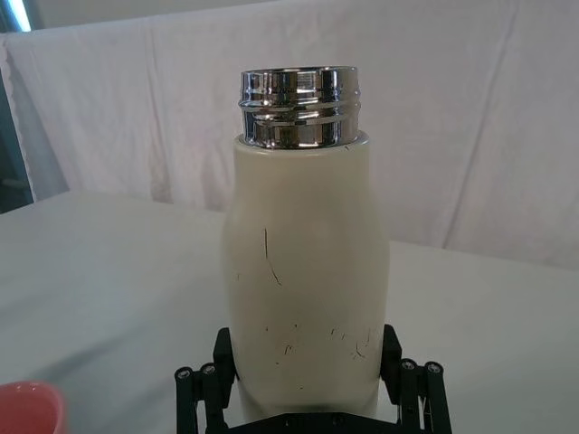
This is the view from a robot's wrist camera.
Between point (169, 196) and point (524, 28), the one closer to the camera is point (524, 28).
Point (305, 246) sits 4 inches from the camera.
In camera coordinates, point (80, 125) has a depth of 30 inches.
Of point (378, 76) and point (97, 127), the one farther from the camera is point (97, 127).
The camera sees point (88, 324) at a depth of 14 inches.
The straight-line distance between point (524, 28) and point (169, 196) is 25 inches.
